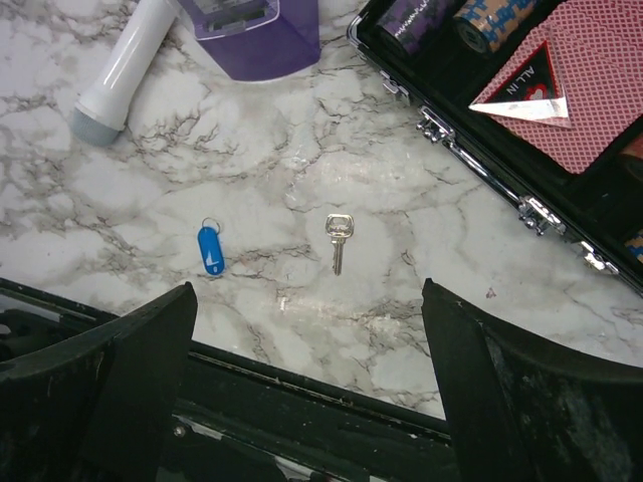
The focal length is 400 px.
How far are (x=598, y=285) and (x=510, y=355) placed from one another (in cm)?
25.1

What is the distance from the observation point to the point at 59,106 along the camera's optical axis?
1.518 ft

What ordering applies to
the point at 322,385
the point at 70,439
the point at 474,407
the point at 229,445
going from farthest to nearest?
1. the point at 229,445
2. the point at 322,385
3. the point at 474,407
4. the point at 70,439

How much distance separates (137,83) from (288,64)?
171mm

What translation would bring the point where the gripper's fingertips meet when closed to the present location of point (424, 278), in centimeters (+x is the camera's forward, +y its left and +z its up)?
(17.1, -8.7, -0.9)

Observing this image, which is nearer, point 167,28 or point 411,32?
point 411,32

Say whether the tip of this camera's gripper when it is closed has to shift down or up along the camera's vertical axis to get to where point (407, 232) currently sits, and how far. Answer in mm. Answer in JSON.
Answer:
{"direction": "up", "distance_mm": 28}

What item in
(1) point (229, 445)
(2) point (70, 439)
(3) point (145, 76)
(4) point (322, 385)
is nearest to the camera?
(2) point (70, 439)

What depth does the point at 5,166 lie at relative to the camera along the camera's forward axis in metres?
0.498

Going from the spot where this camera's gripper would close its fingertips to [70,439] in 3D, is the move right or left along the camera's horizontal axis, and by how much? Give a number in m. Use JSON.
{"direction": "left", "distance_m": 0.043}

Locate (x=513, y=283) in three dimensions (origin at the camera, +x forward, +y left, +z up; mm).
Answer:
(297, -144, -31)

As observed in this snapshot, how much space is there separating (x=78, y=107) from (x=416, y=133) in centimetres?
32.7

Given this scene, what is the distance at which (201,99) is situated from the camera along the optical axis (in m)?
0.393

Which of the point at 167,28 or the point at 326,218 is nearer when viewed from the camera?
the point at 326,218

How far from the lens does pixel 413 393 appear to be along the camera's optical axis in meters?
0.324

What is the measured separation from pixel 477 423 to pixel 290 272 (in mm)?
273

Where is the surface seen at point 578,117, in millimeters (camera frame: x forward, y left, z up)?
(258, -168, 83)

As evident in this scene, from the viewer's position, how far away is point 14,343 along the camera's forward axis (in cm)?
41.0

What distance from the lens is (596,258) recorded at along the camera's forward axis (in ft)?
0.804

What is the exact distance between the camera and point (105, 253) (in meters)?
0.440

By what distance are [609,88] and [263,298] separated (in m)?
0.308

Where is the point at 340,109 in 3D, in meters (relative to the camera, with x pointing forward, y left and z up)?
(0.343, -0.014, 0.116)

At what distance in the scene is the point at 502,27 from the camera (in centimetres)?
26.0

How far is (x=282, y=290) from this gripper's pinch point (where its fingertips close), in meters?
0.219

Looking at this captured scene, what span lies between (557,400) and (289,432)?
343mm

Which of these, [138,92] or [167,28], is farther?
[138,92]

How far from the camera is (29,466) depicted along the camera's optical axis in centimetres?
6.7
